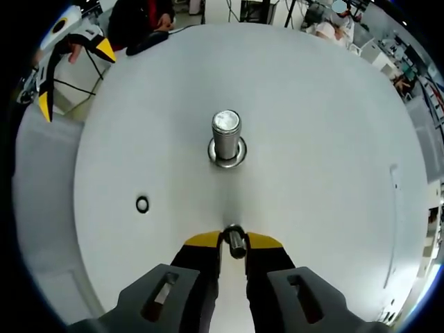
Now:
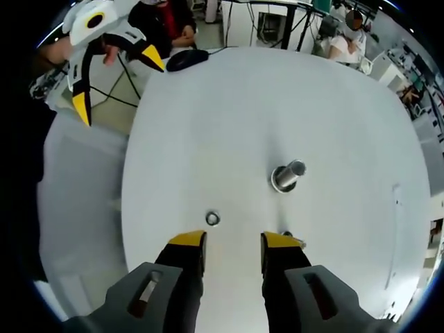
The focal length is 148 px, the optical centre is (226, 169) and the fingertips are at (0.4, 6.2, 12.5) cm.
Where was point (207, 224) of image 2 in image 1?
[138, 211]
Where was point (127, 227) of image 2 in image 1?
[79, 221]
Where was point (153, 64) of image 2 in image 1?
[105, 55]
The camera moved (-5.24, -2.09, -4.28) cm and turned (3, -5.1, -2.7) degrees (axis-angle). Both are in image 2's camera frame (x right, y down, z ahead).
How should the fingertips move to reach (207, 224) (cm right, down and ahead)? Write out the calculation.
Match in image 1: (138, 211)
Lens distortion: too large to triangulate
Estimated depth: about 18.2 cm
Right of the camera: about -2.5 cm
Down from the camera: about 7.1 cm
From the fingertips = (right, down, depth) - fingertips = (-2.5, 7.1, 18.2) - (0.4, 6.2, 12.5) = (-2.9, 0.9, 5.7) cm
If I closed now, would that point be between the fingertips? no
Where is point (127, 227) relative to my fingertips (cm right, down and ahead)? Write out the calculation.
Match in image 1: (79, 221)
Lens distortion: too large to triangulate
Estimated depth: about 18.4 cm
Right of the camera: about -16.0 cm
Down from the camera: about 9.4 cm
From the fingertips = (right, down, depth) - fingertips = (-16.0, 9.4, 18.4) - (0.4, 6.2, 12.5) = (-16.4, 3.2, 5.9) cm
If I closed now, would that point be between the fingertips? no
